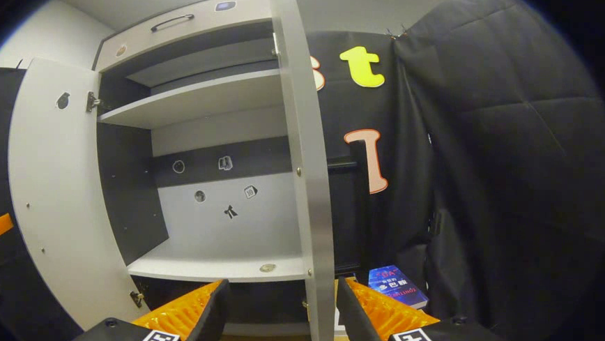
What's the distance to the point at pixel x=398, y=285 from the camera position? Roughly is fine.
58 centimetres
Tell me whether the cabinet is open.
Yes, it's open.
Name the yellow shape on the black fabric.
It is a lowercase letter t.
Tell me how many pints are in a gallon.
There are 8 pints in a gallon.
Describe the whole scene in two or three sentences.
A white cabinet with dark inner panels stands open, showing its shelves and a few small stickers. Black fabric hangs to the right, with colorful letter shapes on it and a blue item below. Two orange gripper fingers reach in from the bottom of the view.
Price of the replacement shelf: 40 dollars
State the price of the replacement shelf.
40 dollars
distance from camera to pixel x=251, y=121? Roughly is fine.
61 centimetres
